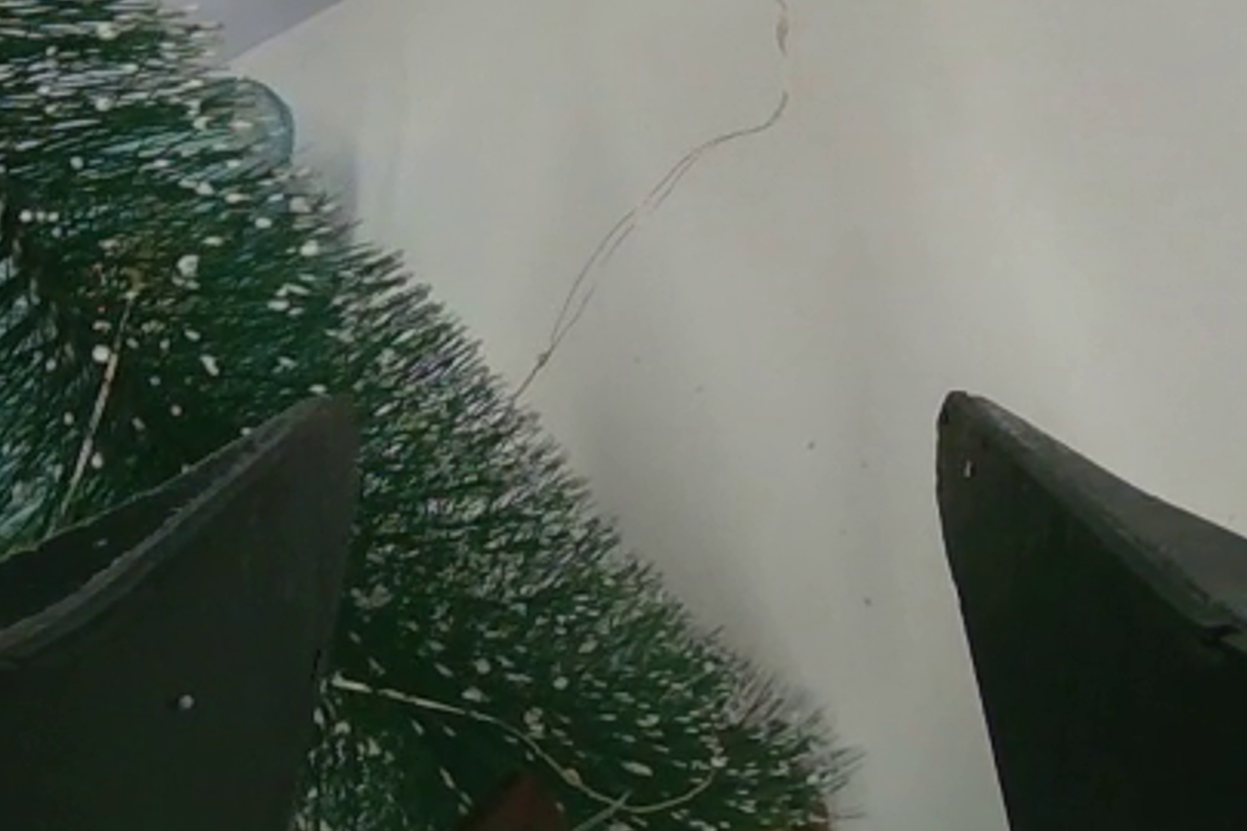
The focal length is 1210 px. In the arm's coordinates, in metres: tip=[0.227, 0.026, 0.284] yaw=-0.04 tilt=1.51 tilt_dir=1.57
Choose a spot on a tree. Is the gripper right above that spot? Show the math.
Tree: at (10, 272)
Going straight down, the gripper lands at: (1099, 820)
Error right in the image ~ -0.078 m
Error up in the image ~ 0.025 m
Image right, in the arm's axes = (cos(yaw), sin(yaw)) = (cos(-0.04), sin(-0.04)) = (0.999, -0.040)
Image up, in the arm's axes = (-sin(yaw), cos(yaw)) = (0.040, 0.999)
Move = error right * image right + error up * image up = -0.078 * (0.999, -0.040) + 0.025 * (0.040, 0.999) = (-0.077, 0.028) m
New position = tip + move = (0.227, 0.026) + (-0.077, 0.028) = (0.150, 0.054) m
Distance to move = sqrt((-0.077)**2 + 0.028**2) = 0.082 m
Lined up (within 0.02 m)? 0.082 >= 0.02, so no
